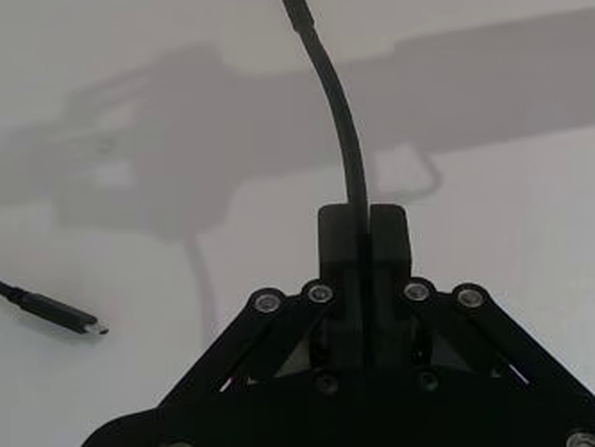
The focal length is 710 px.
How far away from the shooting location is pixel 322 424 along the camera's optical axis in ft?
0.37

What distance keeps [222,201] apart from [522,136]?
138 mm

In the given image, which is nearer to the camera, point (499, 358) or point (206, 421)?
point (206, 421)

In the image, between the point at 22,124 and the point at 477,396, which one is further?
the point at 22,124

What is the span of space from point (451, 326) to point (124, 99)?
0.23 metres

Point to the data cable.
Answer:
(333, 104)

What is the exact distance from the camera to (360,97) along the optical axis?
12.89 inches

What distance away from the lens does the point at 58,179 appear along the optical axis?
12.21 inches

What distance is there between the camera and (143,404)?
264 millimetres

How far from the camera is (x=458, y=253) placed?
0.29 metres

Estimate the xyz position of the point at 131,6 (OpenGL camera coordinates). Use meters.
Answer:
(-0.087, 0.114, -0.364)

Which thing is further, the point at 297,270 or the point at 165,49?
the point at 165,49

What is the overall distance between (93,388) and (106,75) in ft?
0.49

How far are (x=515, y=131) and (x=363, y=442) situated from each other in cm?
23.5

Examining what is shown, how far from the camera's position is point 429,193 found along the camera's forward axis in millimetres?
302

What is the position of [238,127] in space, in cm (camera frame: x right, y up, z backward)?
(-2.7, 4.4, -32.3)

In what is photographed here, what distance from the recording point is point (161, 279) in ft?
0.94

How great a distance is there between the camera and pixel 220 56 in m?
0.34
